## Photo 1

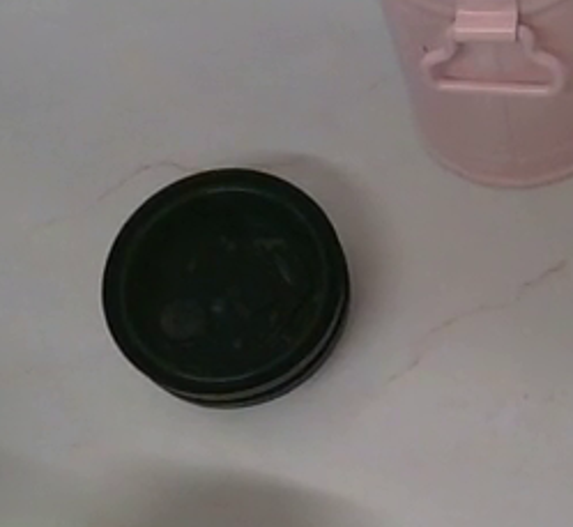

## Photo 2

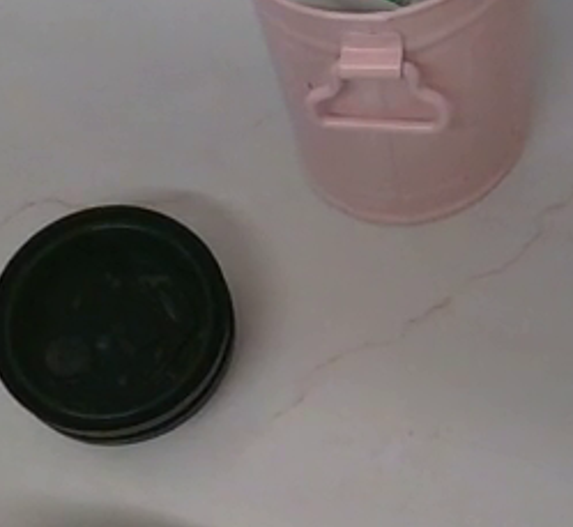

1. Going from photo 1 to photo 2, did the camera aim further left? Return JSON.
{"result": "no"}
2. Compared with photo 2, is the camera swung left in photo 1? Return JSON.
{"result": "yes"}
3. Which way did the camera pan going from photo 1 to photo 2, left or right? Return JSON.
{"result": "right"}
